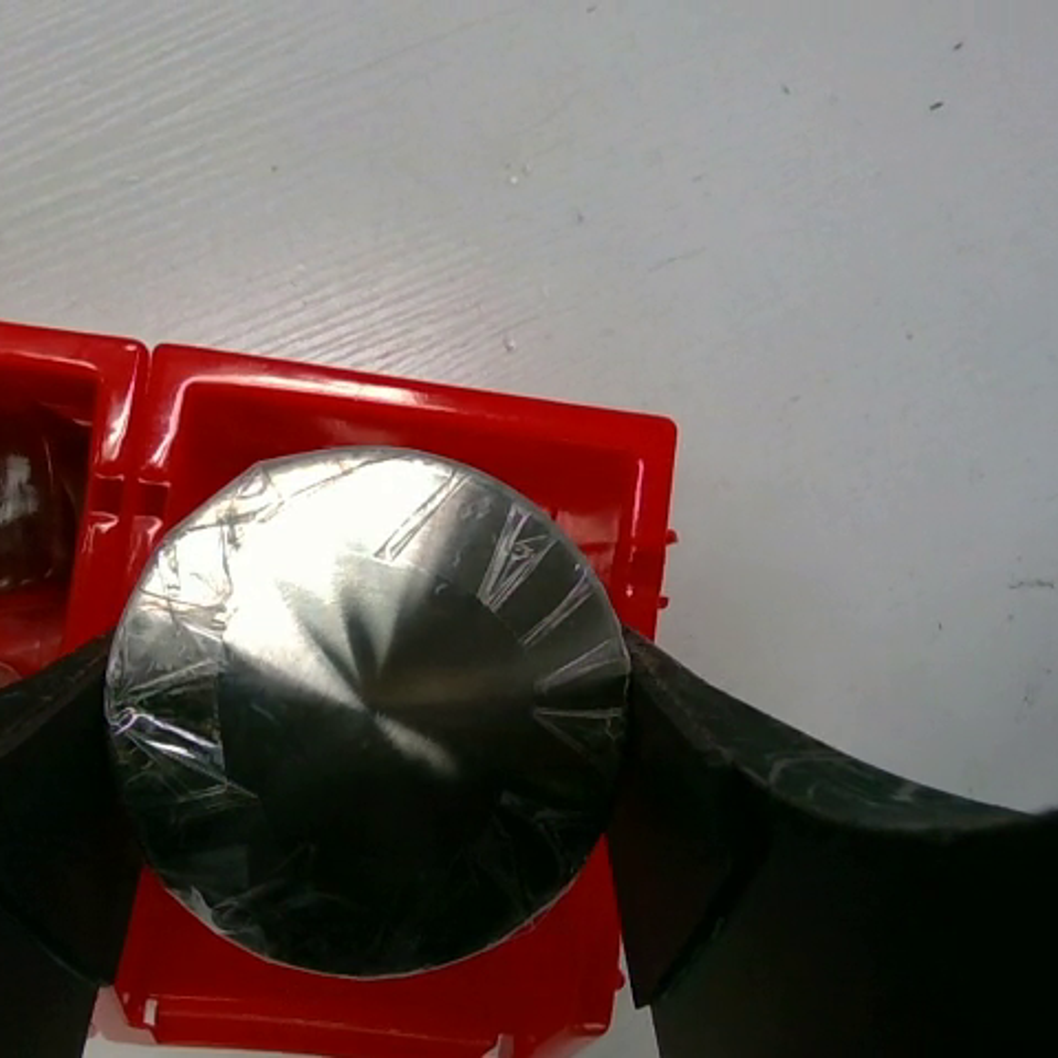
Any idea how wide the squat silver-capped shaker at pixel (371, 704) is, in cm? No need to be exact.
7
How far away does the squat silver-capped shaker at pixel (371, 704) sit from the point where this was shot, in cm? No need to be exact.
11
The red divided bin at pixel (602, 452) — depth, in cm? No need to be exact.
20
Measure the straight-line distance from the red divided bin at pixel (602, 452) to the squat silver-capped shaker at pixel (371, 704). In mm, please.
111
